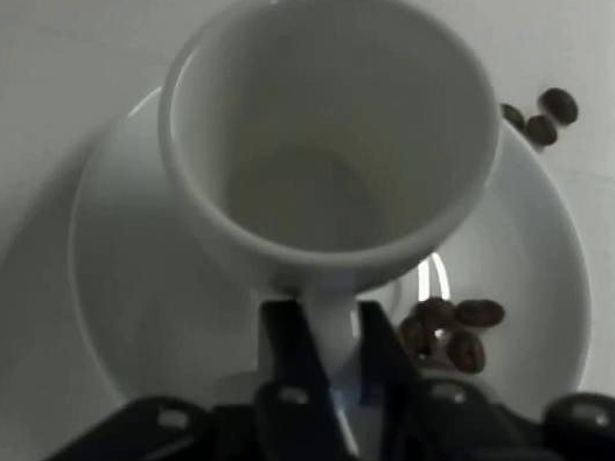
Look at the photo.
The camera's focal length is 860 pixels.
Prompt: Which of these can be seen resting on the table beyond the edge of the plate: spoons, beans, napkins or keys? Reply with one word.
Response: Beans

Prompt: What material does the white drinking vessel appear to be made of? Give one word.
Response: Ceramic

Prompt: For this image, determine the depth of pixel [151, 92]. I need it in millimeters. No need to be exact. Return JSON.
Response: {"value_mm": 213}

Prompt: Depth of pixel [418, 287] from the viewer (millimeters)? No need to be exact. Return JSON.
Response: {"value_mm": 214}

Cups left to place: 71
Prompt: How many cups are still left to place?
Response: There are 71 cups left to place.

Prompt: what is distance of the tea cup @ [328, 121] to the camera
I need it in millimeters. No need to be exact. Return JSON.
Response: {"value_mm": 194}

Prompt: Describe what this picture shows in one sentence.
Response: Dark gripper fingers are at the handle of an empty white cup above a white saucer, with some brown coffee beans on the saucer and a few more on the pale surface beside it.

Prompt: Depth of the white saucer @ [144, 293] from the viewer (millimeters)? No need to be exact. Return JSON.
Response: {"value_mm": 195}

